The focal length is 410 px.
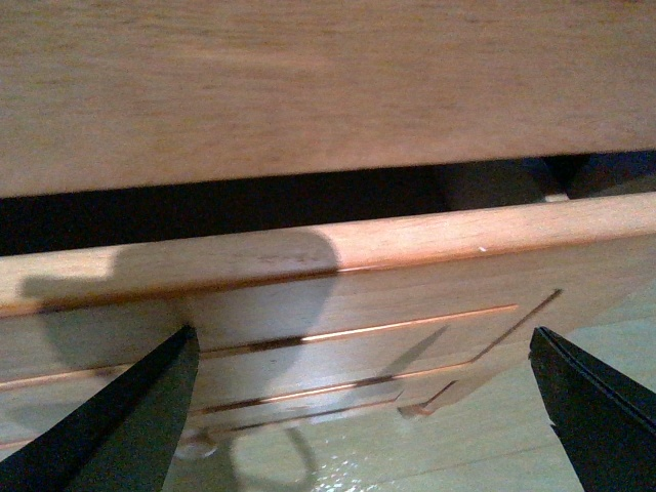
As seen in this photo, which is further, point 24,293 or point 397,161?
point 397,161

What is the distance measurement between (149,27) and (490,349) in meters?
0.161

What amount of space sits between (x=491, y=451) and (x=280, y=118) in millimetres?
464

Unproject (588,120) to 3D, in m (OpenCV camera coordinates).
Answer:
(0.068, -0.034, 0.105)

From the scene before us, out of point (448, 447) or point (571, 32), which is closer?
point (571, 32)

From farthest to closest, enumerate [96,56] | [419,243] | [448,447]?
1. [448,447]
2. [419,243]
3. [96,56]

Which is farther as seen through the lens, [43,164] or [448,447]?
[448,447]

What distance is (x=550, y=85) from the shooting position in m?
0.092

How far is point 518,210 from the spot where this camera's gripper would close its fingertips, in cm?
5.1

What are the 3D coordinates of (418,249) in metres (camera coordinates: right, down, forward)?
(0.020, 0.000, 0.090)

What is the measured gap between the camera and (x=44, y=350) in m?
0.091

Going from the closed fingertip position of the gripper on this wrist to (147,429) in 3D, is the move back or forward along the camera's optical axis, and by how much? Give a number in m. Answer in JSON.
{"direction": "back", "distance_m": 0.023}

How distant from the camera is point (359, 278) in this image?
0.089 m

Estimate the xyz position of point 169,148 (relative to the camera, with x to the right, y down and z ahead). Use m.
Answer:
(-0.032, -0.021, 0.083)

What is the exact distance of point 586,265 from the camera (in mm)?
112

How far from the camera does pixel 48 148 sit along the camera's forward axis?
0.255ft

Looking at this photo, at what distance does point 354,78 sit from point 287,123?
0.016 metres

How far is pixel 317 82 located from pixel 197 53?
0.88 inches

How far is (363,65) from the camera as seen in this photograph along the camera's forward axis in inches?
3.05

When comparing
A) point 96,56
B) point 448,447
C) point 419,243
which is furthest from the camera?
point 448,447

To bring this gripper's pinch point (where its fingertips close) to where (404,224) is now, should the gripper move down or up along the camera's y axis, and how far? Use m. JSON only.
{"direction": "up", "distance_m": 0.028}

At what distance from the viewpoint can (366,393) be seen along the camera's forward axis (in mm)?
199

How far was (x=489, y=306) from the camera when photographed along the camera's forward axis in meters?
0.125

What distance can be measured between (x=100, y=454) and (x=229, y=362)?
0.054 m

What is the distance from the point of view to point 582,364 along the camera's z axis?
0.084 m

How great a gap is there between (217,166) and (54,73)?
0.108 ft

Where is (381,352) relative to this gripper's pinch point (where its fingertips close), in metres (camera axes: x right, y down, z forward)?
(0.011, 0.013, 0.041)
